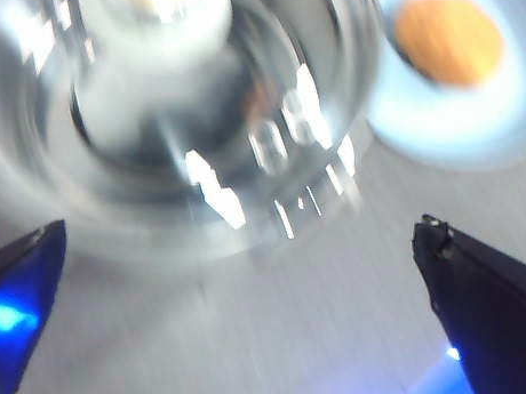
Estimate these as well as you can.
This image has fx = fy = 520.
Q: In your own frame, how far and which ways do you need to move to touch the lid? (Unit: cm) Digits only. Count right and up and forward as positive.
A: [-4.3, 1.9, 13.7]
